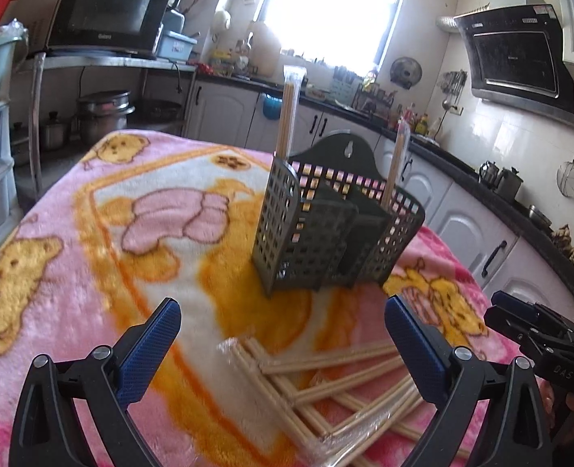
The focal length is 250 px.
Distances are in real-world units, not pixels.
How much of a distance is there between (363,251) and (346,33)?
2235 mm

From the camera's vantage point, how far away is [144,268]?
0.710 ft

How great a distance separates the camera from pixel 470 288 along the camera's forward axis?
387 mm

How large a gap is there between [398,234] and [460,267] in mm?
290

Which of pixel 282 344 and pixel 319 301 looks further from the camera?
pixel 319 301

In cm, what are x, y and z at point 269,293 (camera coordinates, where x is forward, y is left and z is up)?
(24.1, 1.7, -5.8)

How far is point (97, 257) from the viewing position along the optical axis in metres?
0.201

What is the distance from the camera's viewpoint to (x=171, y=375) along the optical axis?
145mm

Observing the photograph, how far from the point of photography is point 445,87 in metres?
1.522

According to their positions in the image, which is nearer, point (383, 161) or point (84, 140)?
point (84, 140)

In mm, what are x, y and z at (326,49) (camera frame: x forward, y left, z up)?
(1675, -347, 1544)

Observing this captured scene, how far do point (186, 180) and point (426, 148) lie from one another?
116.6cm

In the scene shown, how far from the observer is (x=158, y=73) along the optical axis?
1223 millimetres

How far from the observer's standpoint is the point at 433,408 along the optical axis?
169 mm

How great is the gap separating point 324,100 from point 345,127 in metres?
0.403

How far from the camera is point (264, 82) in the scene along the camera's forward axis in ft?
5.510

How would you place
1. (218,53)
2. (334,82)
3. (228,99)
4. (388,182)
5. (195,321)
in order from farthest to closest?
(334,82), (218,53), (228,99), (388,182), (195,321)

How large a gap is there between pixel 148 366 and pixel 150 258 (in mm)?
182

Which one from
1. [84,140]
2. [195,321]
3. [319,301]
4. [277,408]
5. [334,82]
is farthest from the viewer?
[334,82]

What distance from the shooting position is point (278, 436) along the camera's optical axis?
5.15 inches

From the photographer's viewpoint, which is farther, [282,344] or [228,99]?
[228,99]

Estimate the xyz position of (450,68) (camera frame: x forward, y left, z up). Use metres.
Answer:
(1.457, -1.419, 1.406)

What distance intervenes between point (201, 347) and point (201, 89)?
1.578 metres
